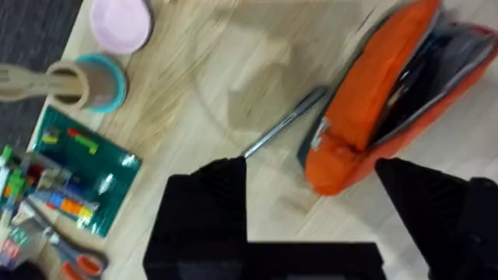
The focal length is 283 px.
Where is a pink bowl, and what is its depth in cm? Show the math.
Location: (121, 19)
Endpoints: (90, 27), (152, 27)
Size in pixels = 152 − 90 = 62 px
Actual size ≈ 8.2 cm
Distance = focal length × actual size ÷ size in pixels = 283 × 8.2 ÷ 62 = 37.4 cm
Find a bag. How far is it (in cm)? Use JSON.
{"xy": [373, 101], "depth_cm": 25.8}
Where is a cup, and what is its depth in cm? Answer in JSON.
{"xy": [86, 82], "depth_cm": 32.4}
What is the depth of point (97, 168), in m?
0.428
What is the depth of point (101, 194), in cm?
44.1
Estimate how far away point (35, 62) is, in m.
1.340
